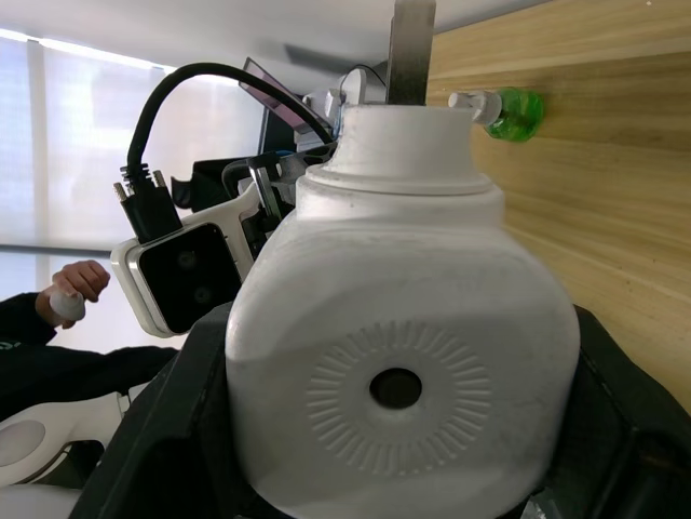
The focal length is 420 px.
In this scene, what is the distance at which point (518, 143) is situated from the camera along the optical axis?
39.3cm

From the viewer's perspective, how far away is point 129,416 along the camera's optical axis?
6.0 centimetres

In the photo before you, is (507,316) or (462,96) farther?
(462,96)

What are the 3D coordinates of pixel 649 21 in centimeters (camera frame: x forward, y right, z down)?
(28.2, 20.9, -16.5)

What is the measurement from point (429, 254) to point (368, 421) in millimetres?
29

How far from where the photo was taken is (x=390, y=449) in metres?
0.070

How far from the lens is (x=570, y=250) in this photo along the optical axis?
1.090ft

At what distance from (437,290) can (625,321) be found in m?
0.292

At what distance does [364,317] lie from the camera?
0.063 m

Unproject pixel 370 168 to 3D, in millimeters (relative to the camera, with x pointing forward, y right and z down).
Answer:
(66, 4, -15)

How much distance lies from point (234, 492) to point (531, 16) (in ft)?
1.499

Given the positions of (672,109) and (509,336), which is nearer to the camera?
(509,336)

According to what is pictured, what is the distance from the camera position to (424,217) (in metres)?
0.065

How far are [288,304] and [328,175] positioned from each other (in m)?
0.022

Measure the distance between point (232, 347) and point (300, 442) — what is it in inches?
0.76

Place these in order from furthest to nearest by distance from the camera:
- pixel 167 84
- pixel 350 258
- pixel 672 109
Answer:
pixel 672 109
pixel 167 84
pixel 350 258

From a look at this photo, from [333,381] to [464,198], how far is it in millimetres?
35

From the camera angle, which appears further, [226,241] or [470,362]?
[226,241]

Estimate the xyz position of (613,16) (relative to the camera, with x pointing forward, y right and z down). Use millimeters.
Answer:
(307, 201, -183)

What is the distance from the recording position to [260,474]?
69mm

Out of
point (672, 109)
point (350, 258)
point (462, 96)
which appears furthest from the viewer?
point (462, 96)

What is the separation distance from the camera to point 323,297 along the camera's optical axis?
62mm

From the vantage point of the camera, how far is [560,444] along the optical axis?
0.072 meters
